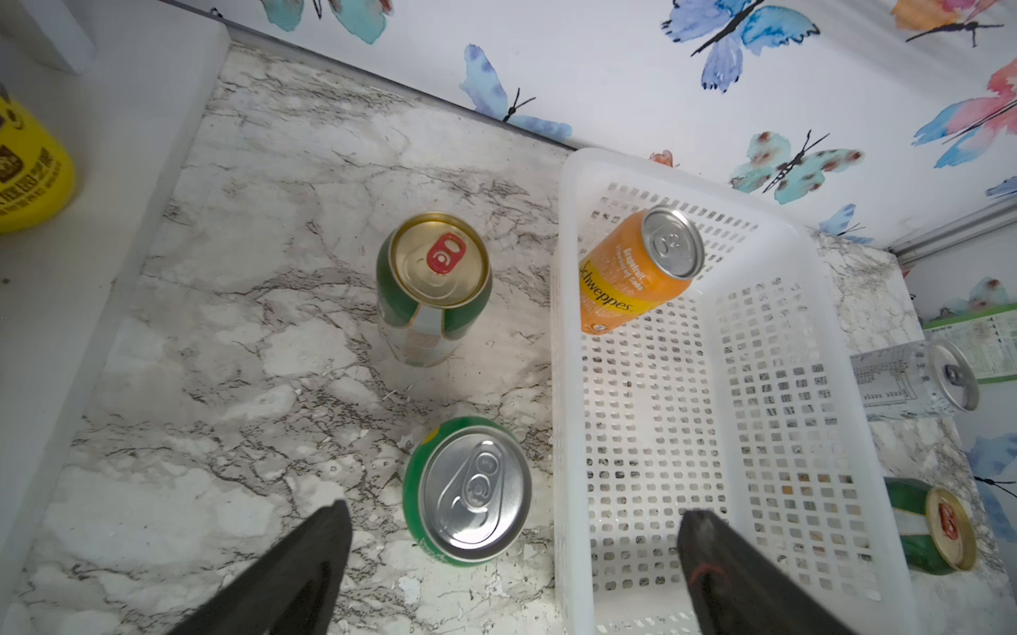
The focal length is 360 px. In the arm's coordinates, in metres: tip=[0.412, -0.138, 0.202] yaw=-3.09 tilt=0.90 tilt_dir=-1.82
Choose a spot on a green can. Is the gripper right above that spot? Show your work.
Green can: at (467, 488)
Spot straight below the gripper: (457, 506)
Offset right in the image ≈ 0.004 m
Offset up in the image ≈ 0.007 m
Image right, in the arm's axes = (cos(yaw), sin(yaw)) = (cos(-3.09), sin(-3.09)) = (-0.999, -0.052)
Image up, in the arm's axes = (-sin(yaw), cos(yaw)) = (0.052, -0.999)
Move = offset right × image right + offset up × image up = 0.004 × (-0.999, -0.052) + 0.007 × (0.052, -0.999) = (-0.004, -0.007) m
Target = tip + move = (0.412, -0.138) + (-0.004, -0.007) = (0.408, -0.145) m
Distance to move = √((-0.004)² + (-0.007)²) = 0.008 m
Lined up (within 0.02 m)? 0.008 < 0.02, so yes
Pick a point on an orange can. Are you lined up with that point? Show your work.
Orange can: at (644, 263)
Spot straight below the gripper: (457, 506)
Offset right in the image ≈ 0.116 m
Offset up in the image ≈ 0.132 m
Image right, in the arm's axes = (cos(yaw), sin(yaw)) = (cos(-3.09), sin(-3.09)) = (-0.999, -0.052)
Image up, in the arm's axes = (-sin(yaw), cos(yaw)) = (0.052, -0.999)
Move = offset right × image right + offset up × image up = 0.116 × (-0.999, -0.052) + 0.132 × (0.052, -0.999) = (-0.109, -0.138) m
Target = tip + move = (0.412, -0.138) + (-0.109, -0.138) = (0.303, -0.276) m
Distance to move = √((-0.109)² + (-0.138)²) = 0.176 m
Lined up (within 0.02 m)? 0.176 ≥ 0.02, so no
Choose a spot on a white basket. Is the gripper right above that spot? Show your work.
White basket: at (707, 404)
Spot straight below the gripper: (457, 506)
Offset right in the image ≈ 0.276 m
Offset up in the image ≈ 0.073 m
Image right, in the arm's axes = (cos(yaw), sin(yaw)) = (cos(-3.09), sin(-3.09)) = (-0.999, -0.052)
Image up, in the arm's axes = (-sin(yaw), cos(yaw)) = (0.052, -0.999)
Move = offset right × image right + offset up × image up = 0.276 × (-0.999, -0.052) + 0.073 × (0.052, -0.999) = (-0.272, -0.087) m
Target = tip + move = (0.412, -0.138) + (-0.272, -0.087) = (0.140, -0.225) m
Distance to move = √((-0.272)² + (-0.087)²) = 0.286 m
Lined up (within 0.02 m)? 0.286 ≥ 0.02, so no
